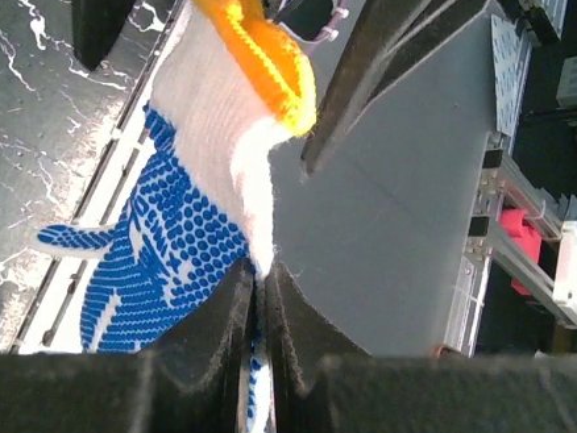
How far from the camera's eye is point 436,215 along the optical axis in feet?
2.250

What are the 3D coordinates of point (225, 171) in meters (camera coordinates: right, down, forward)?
(-0.016, -0.011, 0.130)

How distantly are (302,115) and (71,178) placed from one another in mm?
288

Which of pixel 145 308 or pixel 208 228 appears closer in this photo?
pixel 208 228

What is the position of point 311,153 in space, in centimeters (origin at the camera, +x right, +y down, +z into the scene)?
(0.6, -1.8, 14.3)

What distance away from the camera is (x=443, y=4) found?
13.7 centimetres

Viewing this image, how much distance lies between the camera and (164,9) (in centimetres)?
40.8

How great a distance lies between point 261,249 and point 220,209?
18 mm

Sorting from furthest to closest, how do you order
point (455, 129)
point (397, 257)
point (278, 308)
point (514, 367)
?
point (455, 129) → point (397, 257) → point (278, 308) → point (514, 367)

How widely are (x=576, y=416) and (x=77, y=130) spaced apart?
372 millimetres

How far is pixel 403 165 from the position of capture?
0.635 meters

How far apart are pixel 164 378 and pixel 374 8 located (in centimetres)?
10.4

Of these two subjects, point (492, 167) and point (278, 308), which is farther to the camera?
point (492, 167)

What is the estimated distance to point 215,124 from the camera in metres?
0.130

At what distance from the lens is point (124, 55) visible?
383 mm

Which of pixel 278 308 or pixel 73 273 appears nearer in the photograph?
pixel 278 308

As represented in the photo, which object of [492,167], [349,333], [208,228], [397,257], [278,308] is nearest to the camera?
[278,308]

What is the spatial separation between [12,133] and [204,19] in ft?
0.832

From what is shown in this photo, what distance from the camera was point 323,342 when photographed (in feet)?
0.283

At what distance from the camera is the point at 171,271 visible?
0.163m

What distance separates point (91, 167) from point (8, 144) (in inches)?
2.29

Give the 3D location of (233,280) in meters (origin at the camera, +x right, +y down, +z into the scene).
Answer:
(-0.013, 0.015, 0.122)

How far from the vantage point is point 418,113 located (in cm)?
65.7
